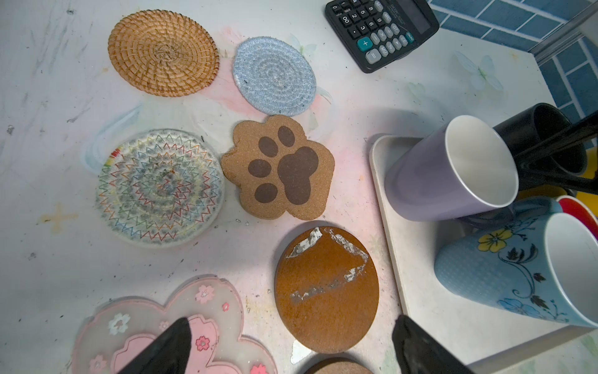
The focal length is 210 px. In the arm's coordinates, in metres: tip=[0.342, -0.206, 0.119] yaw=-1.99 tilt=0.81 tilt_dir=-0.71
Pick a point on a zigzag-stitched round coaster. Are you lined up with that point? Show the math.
Zigzag-stitched round coaster: at (160, 190)
Going straight down, the gripper lands at: (254, 298)
Offset right in the picture: about -0.090 m
Offset up in the picture: about 0.089 m
Picture right, in the arm's axes = (cos(yaw), sin(yaw)) = (cos(-1.99), sin(-1.99)) = (-0.407, -0.913)
Picture up, in the arm's axes = (-sin(yaw), cos(yaw)) = (0.913, -0.407)
Move = offset right * picture right + offset up * picture up = -0.090 * (-0.407, -0.913) + 0.089 * (0.913, -0.407) = (0.118, 0.046) m
New position = tip + move = (0.342, -0.206) + (0.118, 0.046) = (0.460, -0.160) m
Distance to move = sqrt(0.118^2 + 0.046^2) = 0.127 m
Lined up (within 0.02 m)? 0.127 >= 0.02, so no
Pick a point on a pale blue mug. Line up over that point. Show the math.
Pale blue mug: at (524, 266)
Going straight down, the gripper lands at: (254, 298)
Offset right in the picture: about 0.197 m
Offset up in the picture: about 0.024 m
Picture right, in the arm's axes = (cos(yaw), sin(yaw)) = (cos(-1.99), sin(-1.99)) = (-0.407, -0.913)
Picture up, in the arm's axes = (-sin(yaw), cos(yaw)) = (0.913, -0.407)
Move = offset right * picture right + offset up * picture up = 0.197 * (-0.407, -0.913) + 0.024 * (0.913, -0.407) = (-0.058, -0.190) m
New position = tip + move = (0.342, -0.206) + (-0.058, -0.190) = (0.284, -0.396) m
Distance to move = sqrt((-0.058)^2 + (-0.190)^2) = 0.199 m
Lined up already (within 0.02 m)? 0.199 >= 0.02, so no
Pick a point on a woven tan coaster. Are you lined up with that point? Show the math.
Woven tan coaster: at (163, 52)
Going straight down, the gripper lands at: (254, 298)
Offset right in the picture: about -0.109 m
Offset up in the picture: about 0.233 m
Picture right, in the arm's axes = (cos(yaw), sin(yaw)) = (cos(-1.99), sin(-1.99)) = (-0.407, -0.913)
Picture up, in the arm's axes = (-sin(yaw), cos(yaw)) = (0.913, -0.407)
Move = offset right * picture right + offset up * picture up = -0.109 * (-0.407, -0.913) + 0.233 * (0.913, -0.407) = (0.257, 0.005) m
New position = tip + move = (0.342, -0.206) + (0.257, 0.005) = (0.599, -0.201) m
Distance to move = sqrt(0.257^2 + 0.005^2) = 0.257 m
Lined up (within 0.02 m)? 0.257 >= 0.02, so no
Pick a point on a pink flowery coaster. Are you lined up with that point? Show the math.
Pink flowery coaster: at (125, 326)
Going straight down, the gripper lands at: (254, 298)
Offset right in the picture: about -0.100 m
Offset up in the picture: about -0.015 m
Picture right, in the arm's axes = (cos(yaw), sin(yaw)) = (cos(-1.99), sin(-1.99)) = (-0.407, -0.913)
Picture up, in the arm's axes = (-sin(yaw), cos(yaw)) = (0.913, -0.407)
Move = offset right * picture right + offset up * picture up = -0.100 * (-0.407, -0.913) + (-0.015) * (0.913, -0.407) = (0.027, 0.097) m
New position = tip + move = (0.342, -0.206) + (0.027, 0.097) = (0.369, -0.109) m
Distance to move = sqrt(0.027^2 + 0.097^2) = 0.101 m
Lined up (within 0.02 m)? 0.101 >= 0.02, so no
